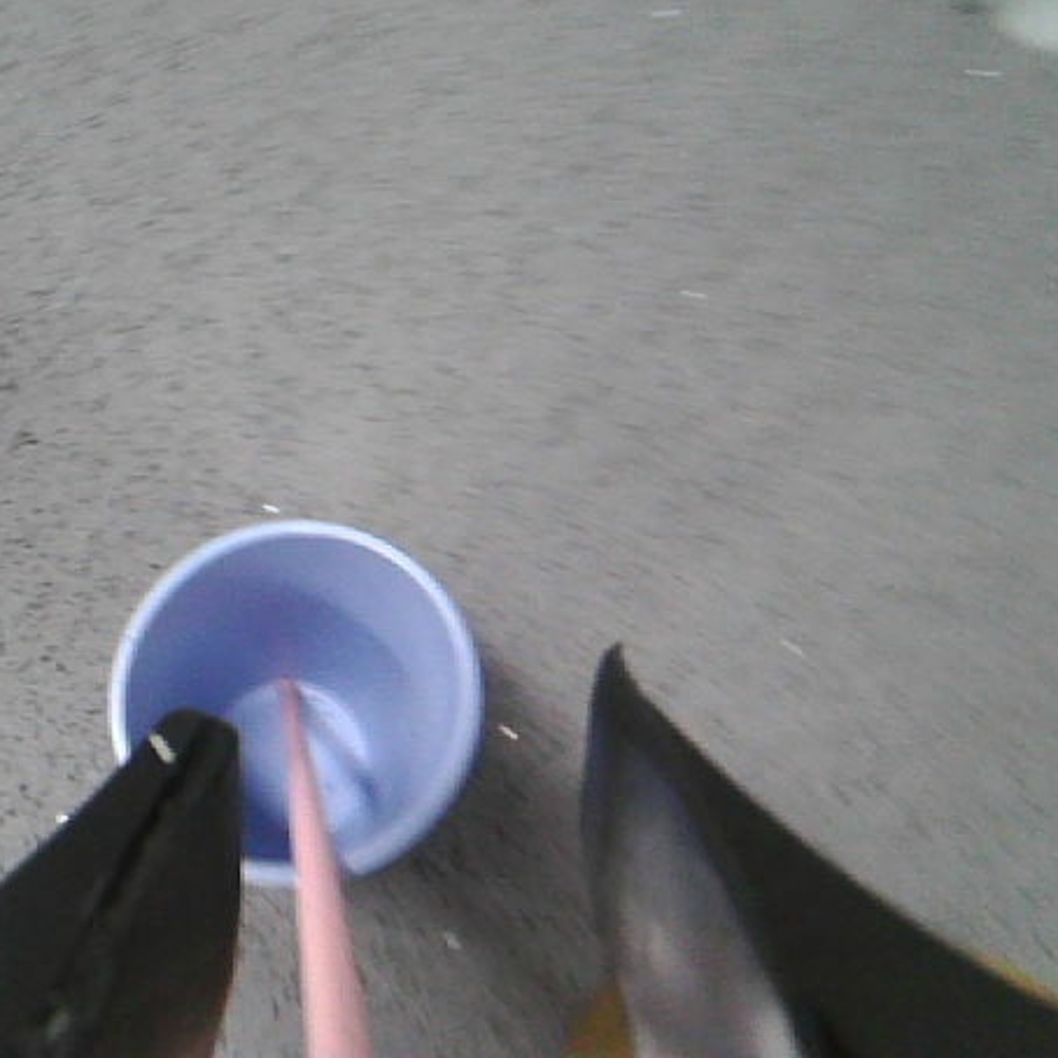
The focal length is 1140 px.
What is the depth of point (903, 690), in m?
0.37
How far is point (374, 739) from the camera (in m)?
0.34
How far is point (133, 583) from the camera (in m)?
0.36
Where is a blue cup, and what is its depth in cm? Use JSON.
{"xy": [315, 604], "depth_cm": 29.3}
